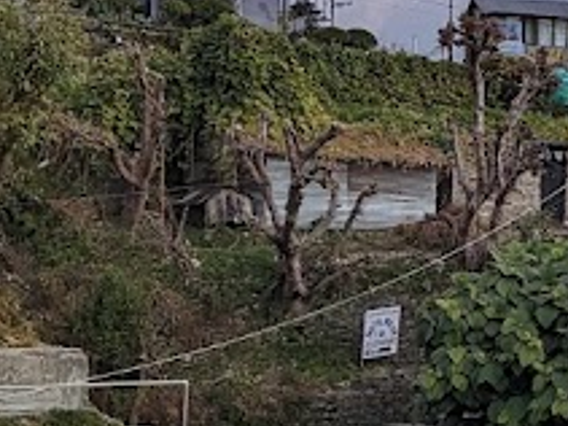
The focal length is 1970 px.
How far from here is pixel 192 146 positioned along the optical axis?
2535 centimetres

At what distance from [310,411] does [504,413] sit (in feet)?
16.2

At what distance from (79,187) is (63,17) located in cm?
372

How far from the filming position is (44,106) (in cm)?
2311

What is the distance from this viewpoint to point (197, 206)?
24.7 metres

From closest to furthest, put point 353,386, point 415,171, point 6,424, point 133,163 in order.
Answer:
point 6,424 → point 353,386 → point 133,163 → point 415,171

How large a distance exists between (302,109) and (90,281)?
7.77 meters

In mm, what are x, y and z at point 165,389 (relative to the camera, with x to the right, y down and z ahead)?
(-972, 1501, 17391)

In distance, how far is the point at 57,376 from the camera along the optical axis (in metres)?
16.1

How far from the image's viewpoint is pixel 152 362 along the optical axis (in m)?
17.8

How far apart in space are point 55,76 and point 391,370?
7.35 metres

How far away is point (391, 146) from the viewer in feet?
92.6

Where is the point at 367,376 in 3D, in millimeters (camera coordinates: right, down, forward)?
(761, 1499, 18390)

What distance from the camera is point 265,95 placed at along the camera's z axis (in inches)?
989

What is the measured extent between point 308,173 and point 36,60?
459cm

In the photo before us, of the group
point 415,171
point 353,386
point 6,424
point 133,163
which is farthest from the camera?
point 415,171

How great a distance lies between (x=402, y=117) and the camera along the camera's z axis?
3074 cm

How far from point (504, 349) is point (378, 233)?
11.6m

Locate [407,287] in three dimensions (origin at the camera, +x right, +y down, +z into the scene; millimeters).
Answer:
(1270, 771, 20708)

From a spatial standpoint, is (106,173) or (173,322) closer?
(173,322)

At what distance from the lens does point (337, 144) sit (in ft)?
90.2

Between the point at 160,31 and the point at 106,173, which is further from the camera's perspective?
the point at 160,31

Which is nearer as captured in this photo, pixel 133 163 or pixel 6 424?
pixel 6 424
